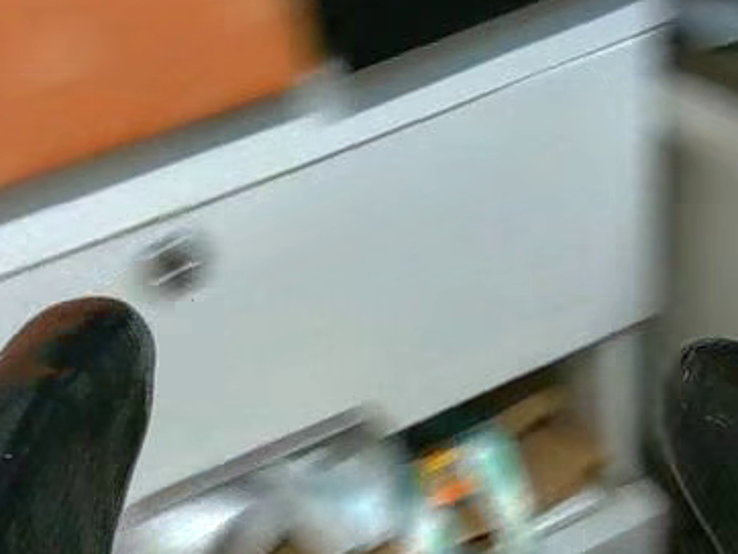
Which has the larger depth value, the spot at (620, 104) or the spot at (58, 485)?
spot at (620, 104)
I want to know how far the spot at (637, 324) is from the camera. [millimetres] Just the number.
421
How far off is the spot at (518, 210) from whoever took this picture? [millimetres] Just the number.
351
